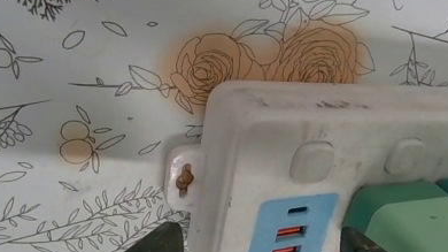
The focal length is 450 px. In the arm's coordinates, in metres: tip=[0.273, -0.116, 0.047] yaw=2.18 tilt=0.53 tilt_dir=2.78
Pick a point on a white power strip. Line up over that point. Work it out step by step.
White power strip: pixel (285, 146)
Where the gripper would land: (248, 217)
Error right in the picture ≈ 0.014 m
Error up in the picture ≈ 0.025 m
Picture right, in the arm's axes = (cos(yaw), sin(yaw)) = (cos(2.18), sin(2.18)) = (-0.572, 0.820)
Picture up, in the arm's axes = (-sin(yaw), cos(yaw)) = (-0.820, -0.572)
Move = error right × picture right + error up × picture up = 0.014 × (-0.572, 0.820) + 0.025 × (-0.820, -0.572) = (-0.029, -0.003) m
Goal = tip + move = (0.273, -0.116) + (-0.029, -0.003) = (0.244, -0.119) m
Distance to move = √((-0.029)² + (-0.003)²) = 0.029 m
Lined up before the move (within 0.02 m)? 0.029 ≥ 0.02, so no
